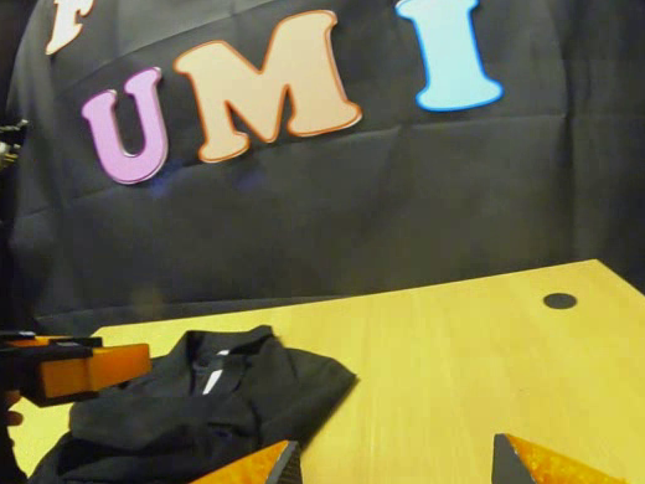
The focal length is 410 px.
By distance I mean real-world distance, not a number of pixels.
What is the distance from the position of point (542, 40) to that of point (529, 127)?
8.53 inches

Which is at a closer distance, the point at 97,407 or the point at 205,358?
the point at 97,407

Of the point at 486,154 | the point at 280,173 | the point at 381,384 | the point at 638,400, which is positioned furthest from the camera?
the point at 280,173

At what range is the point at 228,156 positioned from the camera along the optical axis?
0.876 meters

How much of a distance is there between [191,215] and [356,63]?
51.9 centimetres

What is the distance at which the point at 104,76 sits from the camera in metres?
0.880

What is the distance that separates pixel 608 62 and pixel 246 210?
2.764ft

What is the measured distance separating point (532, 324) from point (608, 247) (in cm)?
38.2

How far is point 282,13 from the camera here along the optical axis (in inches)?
29.73

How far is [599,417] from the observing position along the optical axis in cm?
28.5

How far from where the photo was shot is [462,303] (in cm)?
60.2

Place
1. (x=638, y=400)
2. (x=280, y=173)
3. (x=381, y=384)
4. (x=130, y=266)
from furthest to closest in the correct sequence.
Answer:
(x=130, y=266)
(x=280, y=173)
(x=381, y=384)
(x=638, y=400)

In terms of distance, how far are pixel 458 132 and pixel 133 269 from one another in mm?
858

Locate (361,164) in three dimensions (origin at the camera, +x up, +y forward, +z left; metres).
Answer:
(0.179, 0.806, -0.075)

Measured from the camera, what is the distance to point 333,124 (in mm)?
803

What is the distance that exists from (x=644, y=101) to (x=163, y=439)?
1.039m

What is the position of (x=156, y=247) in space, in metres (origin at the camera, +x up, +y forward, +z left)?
(-0.001, 0.970, 0.416)

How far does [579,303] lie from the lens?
1.664 ft

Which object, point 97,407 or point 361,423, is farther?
point 97,407

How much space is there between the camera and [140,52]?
84.9 cm

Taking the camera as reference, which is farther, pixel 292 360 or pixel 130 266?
pixel 130 266

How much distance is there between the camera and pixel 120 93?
2.906 feet

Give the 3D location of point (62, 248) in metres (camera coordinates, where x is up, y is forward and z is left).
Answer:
(0.016, 1.041, 0.780)
